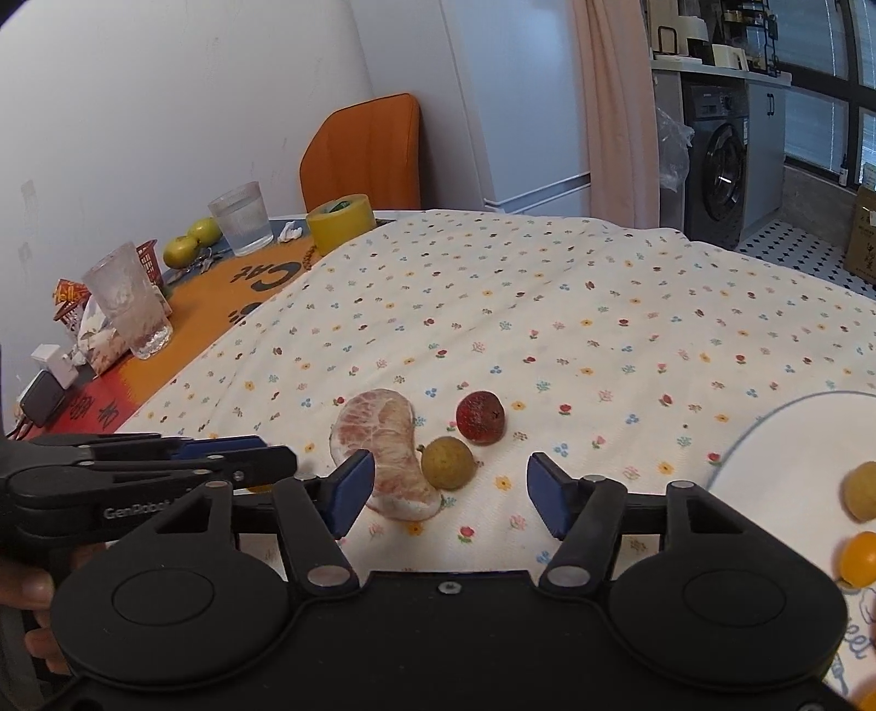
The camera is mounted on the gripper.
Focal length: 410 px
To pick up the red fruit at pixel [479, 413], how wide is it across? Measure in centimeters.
2.5 cm
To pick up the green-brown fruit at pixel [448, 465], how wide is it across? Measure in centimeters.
2.4 cm
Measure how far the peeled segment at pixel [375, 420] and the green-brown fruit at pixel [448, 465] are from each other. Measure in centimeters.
5.5 cm
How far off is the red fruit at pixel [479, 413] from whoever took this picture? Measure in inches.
7.9 in
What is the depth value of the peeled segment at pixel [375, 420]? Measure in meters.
0.217 m
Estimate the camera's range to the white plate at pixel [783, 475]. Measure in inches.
5.0 in
